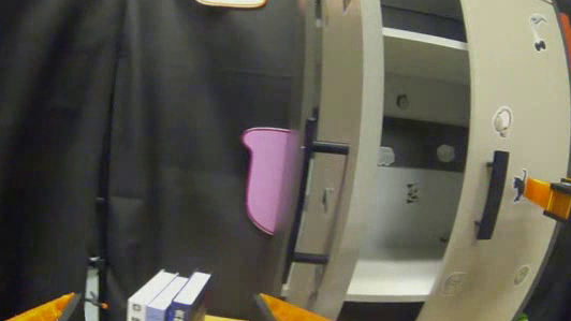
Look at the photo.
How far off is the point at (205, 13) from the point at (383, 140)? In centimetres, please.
My estimate is 53.3 centimetres.

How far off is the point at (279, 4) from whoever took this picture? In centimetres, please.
I'd say 74.7 centimetres.

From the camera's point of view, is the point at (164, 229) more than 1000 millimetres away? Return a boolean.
false

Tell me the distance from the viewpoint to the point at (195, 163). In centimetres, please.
About 79.5 centimetres.

